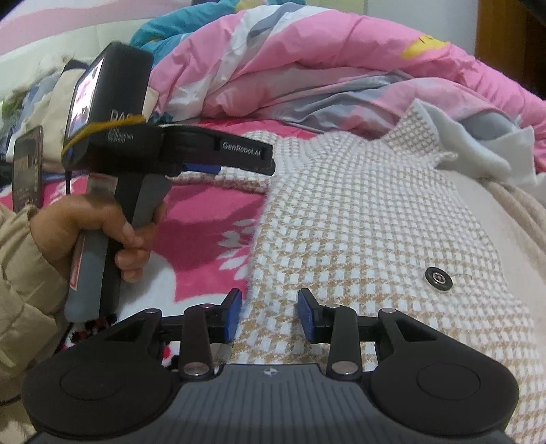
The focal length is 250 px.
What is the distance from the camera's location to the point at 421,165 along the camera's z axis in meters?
0.34

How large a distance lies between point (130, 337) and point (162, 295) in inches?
4.45

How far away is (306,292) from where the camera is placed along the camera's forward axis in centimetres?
12.9

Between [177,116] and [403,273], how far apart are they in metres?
0.53

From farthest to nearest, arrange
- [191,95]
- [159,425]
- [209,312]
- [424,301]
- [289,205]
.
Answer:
1. [191,95]
2. [289,205]
3. [424,301]
4. [209,312]
5. [159,425]

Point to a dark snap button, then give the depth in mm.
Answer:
(439, 278), 175 mm

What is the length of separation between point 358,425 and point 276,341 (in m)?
0.11

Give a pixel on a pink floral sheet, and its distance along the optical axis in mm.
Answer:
(212,239), 228 mm

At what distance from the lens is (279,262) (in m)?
0.19

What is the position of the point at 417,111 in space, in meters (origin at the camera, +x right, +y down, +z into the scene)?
(0.262, -0.216, 0.365)

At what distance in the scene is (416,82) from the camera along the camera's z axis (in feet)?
1.22

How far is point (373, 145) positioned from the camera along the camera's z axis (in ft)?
1.25

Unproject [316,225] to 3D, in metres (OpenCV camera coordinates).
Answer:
(0.040, -0.006, 0.224)

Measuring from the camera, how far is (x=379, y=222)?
0.24m

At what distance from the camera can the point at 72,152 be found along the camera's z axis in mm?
118

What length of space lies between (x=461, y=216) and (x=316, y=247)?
20.1 centimetres

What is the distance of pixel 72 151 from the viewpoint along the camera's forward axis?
0.12 m

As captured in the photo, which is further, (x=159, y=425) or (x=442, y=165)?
(x=442, y=165)

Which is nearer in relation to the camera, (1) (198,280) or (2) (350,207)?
(1) (198,280)
